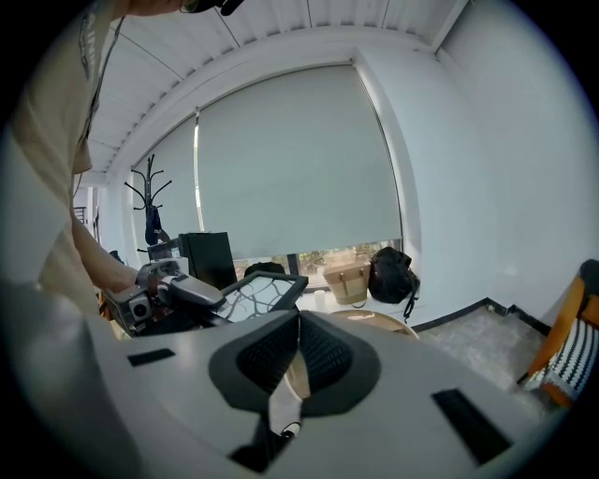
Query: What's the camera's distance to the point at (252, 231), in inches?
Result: Its depth is about 44.2 in.
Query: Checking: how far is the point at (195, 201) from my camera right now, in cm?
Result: 117.8 cm from the camera.
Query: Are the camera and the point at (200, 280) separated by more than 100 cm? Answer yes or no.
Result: No
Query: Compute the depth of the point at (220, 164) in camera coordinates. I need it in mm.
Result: Depth: 1099 mm.
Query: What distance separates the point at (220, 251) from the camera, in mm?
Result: Looks like 842 mm.
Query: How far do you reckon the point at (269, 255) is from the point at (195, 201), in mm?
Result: roughly 931 mm
